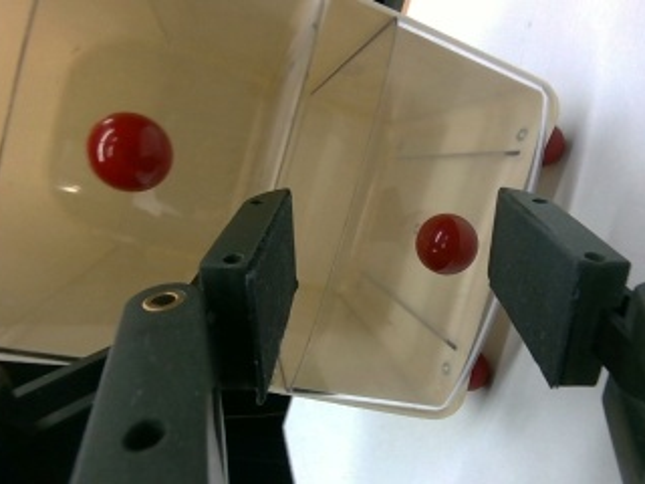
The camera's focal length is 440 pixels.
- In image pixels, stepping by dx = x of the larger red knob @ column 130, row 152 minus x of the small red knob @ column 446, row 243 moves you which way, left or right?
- left
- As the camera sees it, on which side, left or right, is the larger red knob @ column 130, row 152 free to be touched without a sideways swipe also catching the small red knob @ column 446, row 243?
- left
